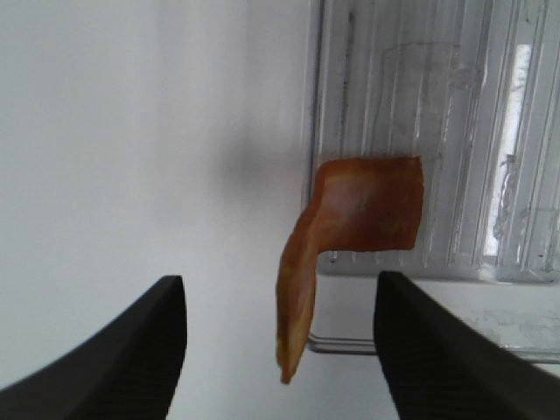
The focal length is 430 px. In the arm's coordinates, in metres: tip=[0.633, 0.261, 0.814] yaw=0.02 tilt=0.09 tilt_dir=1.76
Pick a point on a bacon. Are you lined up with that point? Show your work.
Bacon: at (367, 205)
Going straight down, the gripper lands at: (278, 304)
Error right in the picture: about 0.040 m
Error up in the picture: about 0.006 m
Picture right, in the arm's axes = (cos(yaw), sin(yaw)) = (cos(0.02), sin(0.02)) = (1.000, 0.020)
Picture up, in the arm's axes = (-sin(yaw), cos(yaw)) = (-0.020, 1.000)
Move = error right * picture right + error up * picture up = 0.040 * (1.000, 0.020) + 0.006 * (-0.020, 1.000) = (0.040, 0.007) m
Goal = tip + move = (0.633, 0.261) + (0.040, 0.007) = (0.673, 0.268) m
Distance to move = sqrt(0.040^2 + 0.007^2) = 0.041 m
Lined up (within 0.02 m)? 0.041 >= 0.02, so no
